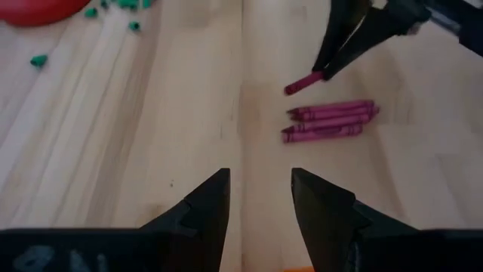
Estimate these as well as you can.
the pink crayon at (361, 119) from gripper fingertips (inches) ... 7
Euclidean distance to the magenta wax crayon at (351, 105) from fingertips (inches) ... 7
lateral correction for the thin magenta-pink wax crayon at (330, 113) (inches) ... 3 to the right
